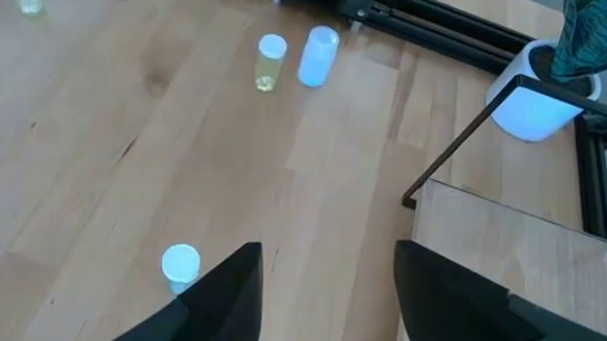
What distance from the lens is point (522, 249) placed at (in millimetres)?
379

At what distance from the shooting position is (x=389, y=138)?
1.552ft

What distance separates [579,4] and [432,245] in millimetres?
287

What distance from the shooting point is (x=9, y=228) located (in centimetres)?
33.5

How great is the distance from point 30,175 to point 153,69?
16.5cm

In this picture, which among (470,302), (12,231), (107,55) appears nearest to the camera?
(470,302)

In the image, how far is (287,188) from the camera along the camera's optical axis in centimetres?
41.1

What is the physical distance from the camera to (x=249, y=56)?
489mm

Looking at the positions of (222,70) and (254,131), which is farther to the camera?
(222,70)

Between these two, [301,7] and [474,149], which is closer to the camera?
[474,149]

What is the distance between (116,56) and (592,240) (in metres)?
0.518

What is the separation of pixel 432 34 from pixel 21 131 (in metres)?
0.486

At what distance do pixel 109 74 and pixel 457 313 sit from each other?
1.459ft

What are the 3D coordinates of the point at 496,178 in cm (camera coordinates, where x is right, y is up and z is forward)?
(21.9, -0.9, 47.9)

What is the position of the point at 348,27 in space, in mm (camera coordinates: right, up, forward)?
(58, 184, 553)

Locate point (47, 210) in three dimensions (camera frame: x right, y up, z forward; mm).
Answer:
(-220, -34, 349)

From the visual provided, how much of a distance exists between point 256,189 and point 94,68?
0.709 ft

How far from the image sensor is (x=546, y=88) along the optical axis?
0.288m

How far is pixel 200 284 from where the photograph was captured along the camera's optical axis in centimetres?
7.6

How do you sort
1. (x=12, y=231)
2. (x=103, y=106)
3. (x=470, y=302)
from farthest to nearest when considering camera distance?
(x=103, y=106)
(x=12, y=231)
(x=470, y=302)

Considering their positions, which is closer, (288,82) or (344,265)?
(344,265)

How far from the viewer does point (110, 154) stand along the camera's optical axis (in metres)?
0.388

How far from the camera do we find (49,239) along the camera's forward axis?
33.7 cm
